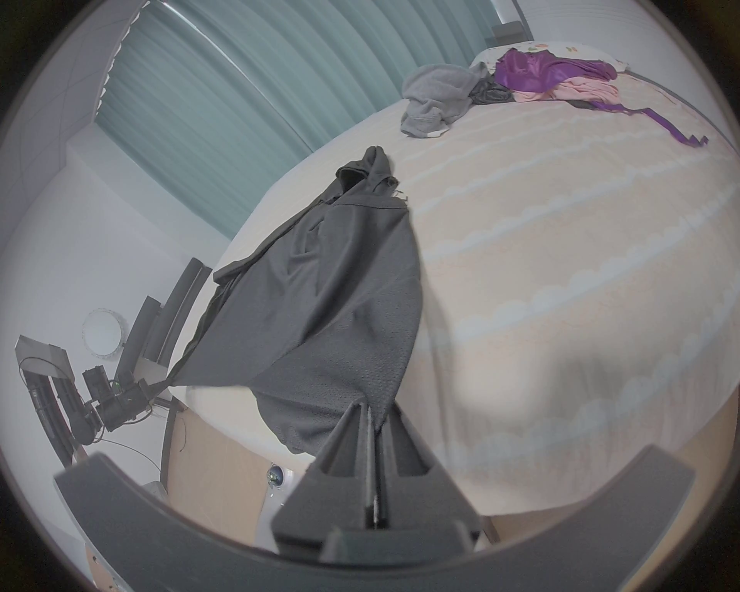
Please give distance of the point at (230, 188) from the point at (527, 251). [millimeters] ~2358 mm
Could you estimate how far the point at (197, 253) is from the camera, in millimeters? Somewhere near 1807 mm.
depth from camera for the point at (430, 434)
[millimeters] Somewhere near 103 mm.
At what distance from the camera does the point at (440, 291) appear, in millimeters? It's 150 mm away.
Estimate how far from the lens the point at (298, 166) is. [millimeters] Maybe 1079 mm.
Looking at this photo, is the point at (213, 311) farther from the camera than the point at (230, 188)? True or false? False.
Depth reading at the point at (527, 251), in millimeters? 125 mm or so.
